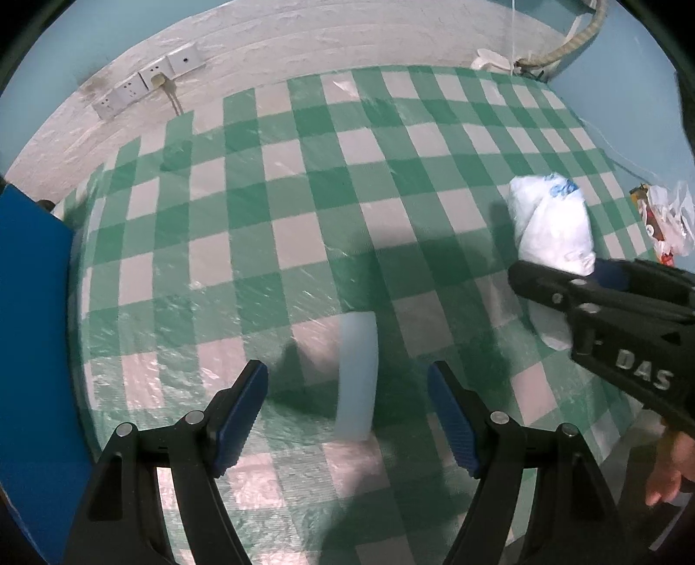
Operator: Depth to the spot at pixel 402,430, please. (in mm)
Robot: approx. 133 mm
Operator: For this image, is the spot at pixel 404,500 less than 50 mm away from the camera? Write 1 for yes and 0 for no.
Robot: 0
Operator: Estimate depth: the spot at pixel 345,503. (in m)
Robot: approx. 0.115 m
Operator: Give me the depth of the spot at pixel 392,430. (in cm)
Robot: approx. 13.3 cm
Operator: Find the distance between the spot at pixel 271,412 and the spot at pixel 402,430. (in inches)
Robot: approx. 2.9 in
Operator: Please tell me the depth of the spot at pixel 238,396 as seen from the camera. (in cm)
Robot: approx. 8.3 cm
